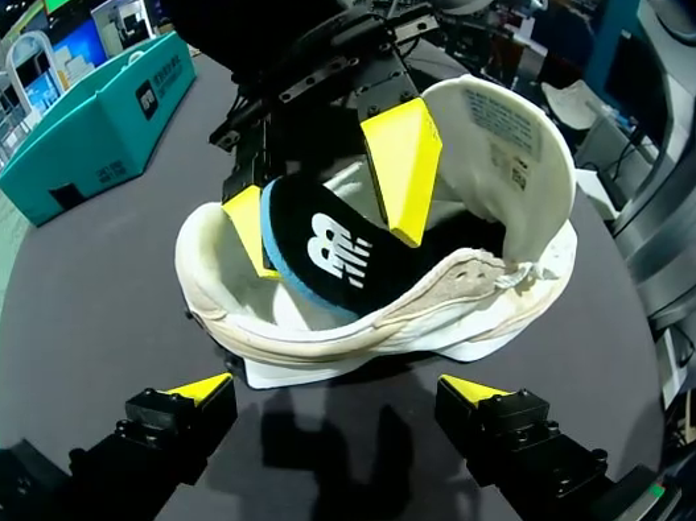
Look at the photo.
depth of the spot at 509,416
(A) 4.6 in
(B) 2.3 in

(B)

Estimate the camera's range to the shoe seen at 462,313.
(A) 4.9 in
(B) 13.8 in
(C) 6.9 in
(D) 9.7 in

(A)

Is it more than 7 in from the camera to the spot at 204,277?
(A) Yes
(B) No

(B)

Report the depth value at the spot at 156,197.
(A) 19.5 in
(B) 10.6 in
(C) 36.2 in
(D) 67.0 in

(B)

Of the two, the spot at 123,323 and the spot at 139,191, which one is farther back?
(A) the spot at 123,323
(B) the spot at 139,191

(B)

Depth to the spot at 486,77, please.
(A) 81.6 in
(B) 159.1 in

(A)

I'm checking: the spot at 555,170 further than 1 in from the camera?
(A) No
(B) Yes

(B)

